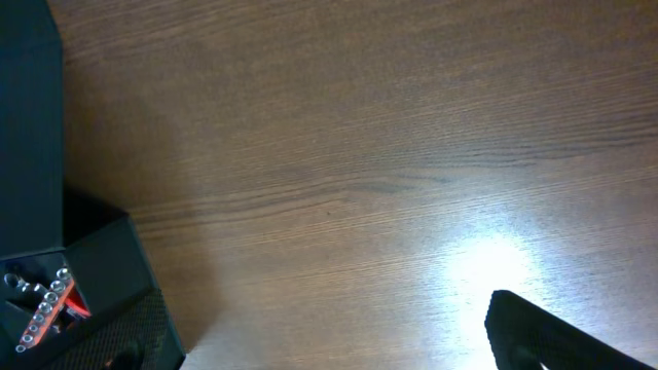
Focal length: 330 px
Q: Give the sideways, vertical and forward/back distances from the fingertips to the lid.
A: left 25.9 cm, up 6.1 cm and forward 24.0 cm
